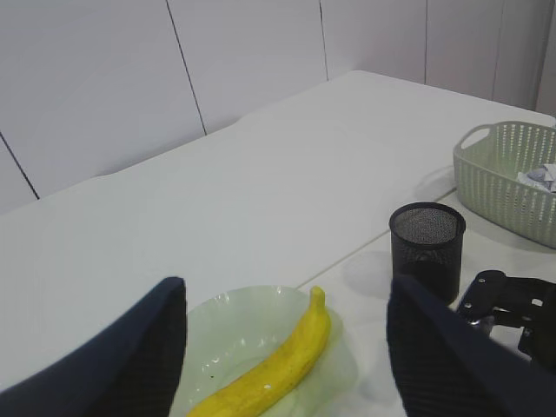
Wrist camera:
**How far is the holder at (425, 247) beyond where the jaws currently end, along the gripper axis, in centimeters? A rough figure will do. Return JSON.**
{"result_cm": 32}

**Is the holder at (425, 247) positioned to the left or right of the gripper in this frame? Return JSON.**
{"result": "right"}

